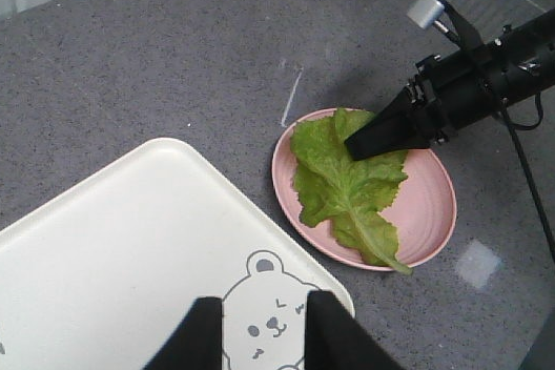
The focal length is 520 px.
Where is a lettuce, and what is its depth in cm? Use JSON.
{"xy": [342, 190], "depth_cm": 50.8}
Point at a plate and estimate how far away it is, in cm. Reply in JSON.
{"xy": [424, 209], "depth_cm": 54.4}
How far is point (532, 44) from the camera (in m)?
0.408
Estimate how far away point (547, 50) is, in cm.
40.4
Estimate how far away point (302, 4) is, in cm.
70.1
